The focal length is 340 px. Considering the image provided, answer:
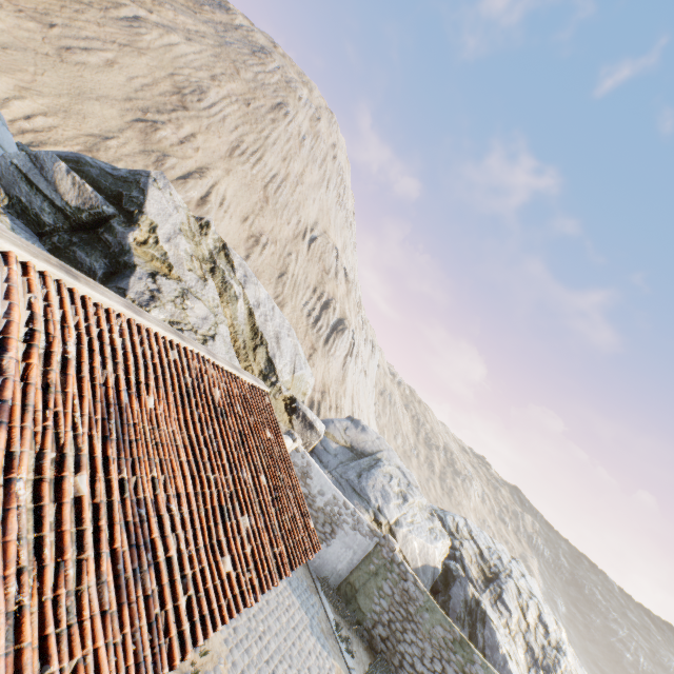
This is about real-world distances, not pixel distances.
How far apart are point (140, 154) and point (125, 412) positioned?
33.5m

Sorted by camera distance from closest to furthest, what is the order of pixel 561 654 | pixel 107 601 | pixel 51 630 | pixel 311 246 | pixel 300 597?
1. pixel 51 630
2. pixel 107 601
3. pixel 300 597
4. pixel 561 654
5. pixel 311 246

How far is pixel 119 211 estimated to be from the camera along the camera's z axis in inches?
534

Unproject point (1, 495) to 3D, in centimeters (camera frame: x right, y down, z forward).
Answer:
(-251, 118, 252)

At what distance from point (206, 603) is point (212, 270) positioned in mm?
14050

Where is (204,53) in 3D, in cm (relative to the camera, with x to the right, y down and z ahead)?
(-1724, -3703, 4397)

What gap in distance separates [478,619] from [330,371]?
28642 millimetres

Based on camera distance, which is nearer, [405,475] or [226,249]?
[226,249]

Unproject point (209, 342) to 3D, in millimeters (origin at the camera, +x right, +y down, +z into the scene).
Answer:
(-4838, 219, 12742)

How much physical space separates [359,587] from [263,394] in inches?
396

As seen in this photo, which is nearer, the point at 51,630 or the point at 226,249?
the point at 51,630

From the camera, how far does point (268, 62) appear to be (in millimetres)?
56250

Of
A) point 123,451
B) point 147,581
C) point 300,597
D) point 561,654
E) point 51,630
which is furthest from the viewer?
point 561,654

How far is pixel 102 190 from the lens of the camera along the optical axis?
14156mm

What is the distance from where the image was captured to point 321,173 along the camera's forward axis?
62.5 meters

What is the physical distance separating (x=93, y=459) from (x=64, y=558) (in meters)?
0.91

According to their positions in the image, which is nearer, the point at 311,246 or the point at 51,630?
the point at 51,630

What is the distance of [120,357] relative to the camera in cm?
445

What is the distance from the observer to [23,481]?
2648 mm

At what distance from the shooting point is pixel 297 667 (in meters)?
9.11

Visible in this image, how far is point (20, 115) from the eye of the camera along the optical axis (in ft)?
74.0

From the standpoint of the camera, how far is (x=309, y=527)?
25.9 ft

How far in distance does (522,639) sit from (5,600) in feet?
79.6
